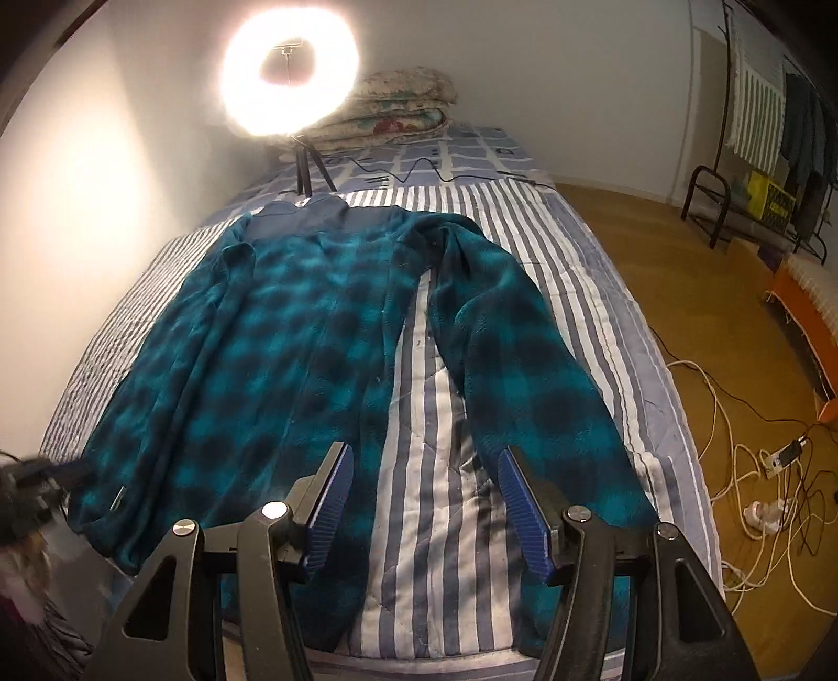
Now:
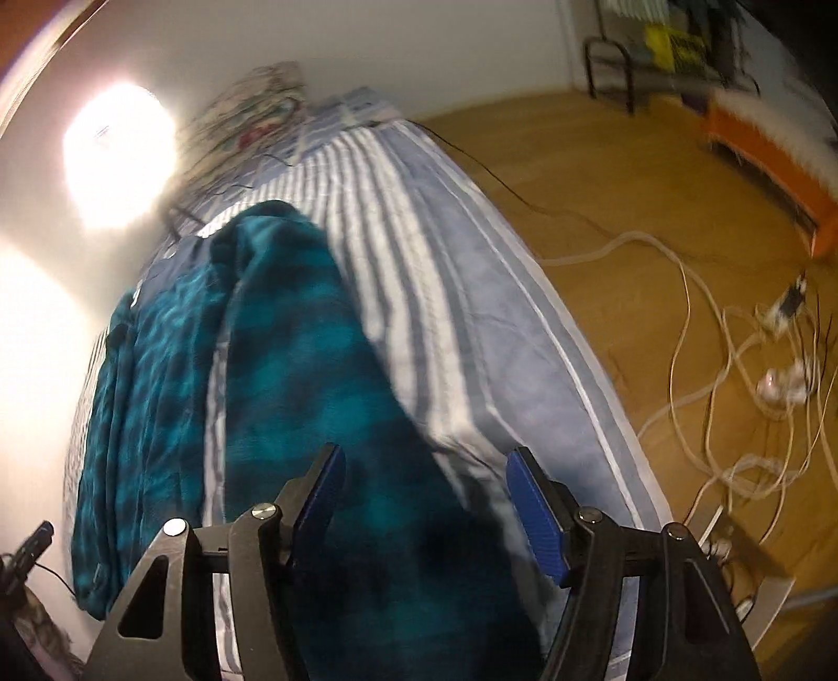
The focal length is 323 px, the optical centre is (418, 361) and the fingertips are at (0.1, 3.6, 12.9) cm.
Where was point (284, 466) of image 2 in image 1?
[540, 463]
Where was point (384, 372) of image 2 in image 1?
[610, 418]
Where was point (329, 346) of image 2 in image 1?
[577, 384]
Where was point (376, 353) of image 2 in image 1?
[604, 402]
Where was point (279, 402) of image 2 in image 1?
[531, 412]
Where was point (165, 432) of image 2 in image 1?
[330, 388]
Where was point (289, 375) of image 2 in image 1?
[543, 394]
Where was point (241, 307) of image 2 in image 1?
[490, 317]
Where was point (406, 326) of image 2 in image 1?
[606, 389]
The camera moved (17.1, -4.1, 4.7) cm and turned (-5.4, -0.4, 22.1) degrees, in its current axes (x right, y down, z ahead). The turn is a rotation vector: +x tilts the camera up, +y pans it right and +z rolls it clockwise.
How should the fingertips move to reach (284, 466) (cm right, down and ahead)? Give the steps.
Match in image 1: (540, 463)
Lens distortion: too large to triangulate
Depth ~ 14.6 cm
Right of the camera ~ -6.7 cm
Down from the camera ~ 5.3 cm
Offset = (right, down, depth) - fingertips = (-6.7, 5.3, 14.6) - (0.1, 3.6, 12.9) = (-6.8, 1.7, 1.7) cm
Between the fingers? no
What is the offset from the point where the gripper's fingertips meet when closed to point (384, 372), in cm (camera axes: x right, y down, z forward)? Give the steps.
Match in image 1: (610, 418)
Lens distortion: too large to triangulate
Depth ~ 17.6 cm
Right of the camera = (x - centre x) * depth / focal length = (384 - 418) * 17.6 / 323 = -1.9 cm
Down from the camera = (y - centre y) * depth / focal length = (372 - 361) * 17.6 / 323 = 0.6 cm
Offset = (right, down, depth) - fingertips = (-1.9, 0.6, 17.6) - (0.1, 3.6, 12.9) = (-2.0, -3.0, 4.7) cm
Between the fingers? no
